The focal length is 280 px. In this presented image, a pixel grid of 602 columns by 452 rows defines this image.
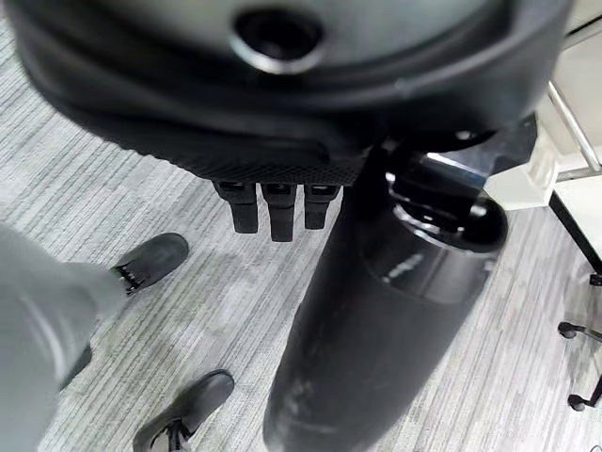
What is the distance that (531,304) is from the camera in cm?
112.4

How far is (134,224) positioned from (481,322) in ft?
3.481

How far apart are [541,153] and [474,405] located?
0.839 metres

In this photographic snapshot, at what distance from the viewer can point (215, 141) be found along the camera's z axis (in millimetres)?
62

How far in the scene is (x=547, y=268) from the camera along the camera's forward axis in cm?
118.2

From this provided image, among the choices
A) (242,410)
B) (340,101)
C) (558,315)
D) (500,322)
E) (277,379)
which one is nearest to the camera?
(340,101)

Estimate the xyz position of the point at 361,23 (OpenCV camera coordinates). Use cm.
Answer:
(0.7, -3.4, 4.5)

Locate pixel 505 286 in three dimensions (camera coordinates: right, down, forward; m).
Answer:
(0.695, 0.178, 1.055)

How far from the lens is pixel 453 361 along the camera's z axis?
3.004 feet

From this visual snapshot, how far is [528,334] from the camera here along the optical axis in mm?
1106

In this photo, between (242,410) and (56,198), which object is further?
(242,410)

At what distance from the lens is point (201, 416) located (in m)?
0.545

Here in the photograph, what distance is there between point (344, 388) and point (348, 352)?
1.1 cm

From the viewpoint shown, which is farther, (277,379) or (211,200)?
(211,200)

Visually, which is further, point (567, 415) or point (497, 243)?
point (567, 415)

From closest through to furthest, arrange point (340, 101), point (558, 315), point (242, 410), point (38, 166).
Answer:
point (340, 101)
point (38, 166)
point (242, 410)
point (558, 315)

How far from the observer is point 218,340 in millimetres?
615

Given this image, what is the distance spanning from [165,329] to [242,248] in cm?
22.0

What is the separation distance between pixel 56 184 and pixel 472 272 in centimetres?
69.1

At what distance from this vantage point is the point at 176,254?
1.809 feet

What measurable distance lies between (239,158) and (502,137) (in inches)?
2.29

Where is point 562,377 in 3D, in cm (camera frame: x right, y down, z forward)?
(103.2, 57.9, 119.7)

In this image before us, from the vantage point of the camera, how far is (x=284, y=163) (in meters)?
0.074
